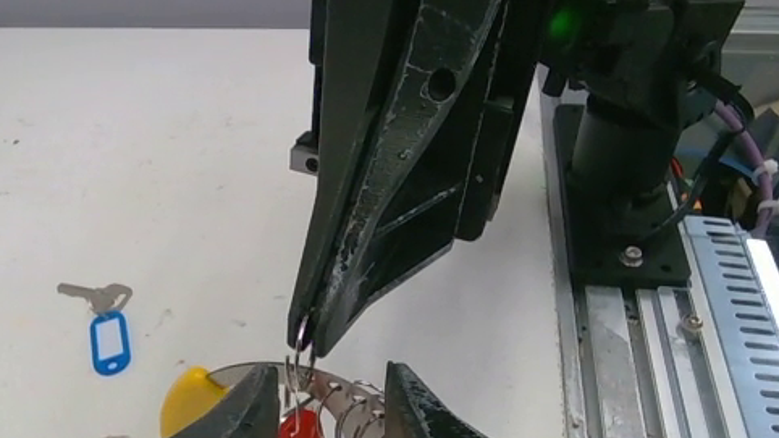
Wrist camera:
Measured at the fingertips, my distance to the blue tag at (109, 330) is 27.4 cm.
